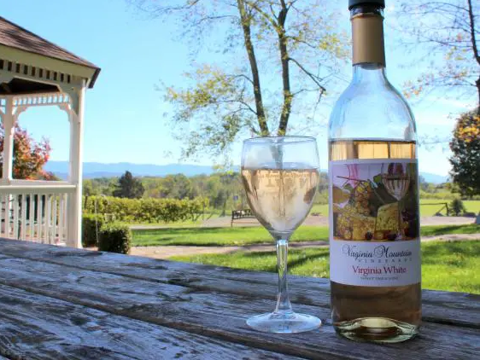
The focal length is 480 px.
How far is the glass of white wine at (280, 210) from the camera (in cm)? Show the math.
Edge pixels: (279, 136), (283, 333)
Actual span ≈ 38.2 cm
Apparent span = √((283 - 279)² + (333 - 136)²) = 197 px
Distance from the camera = focal length × actual span / apparent span = 480 × 38.2 / 197 = 93.1 cm
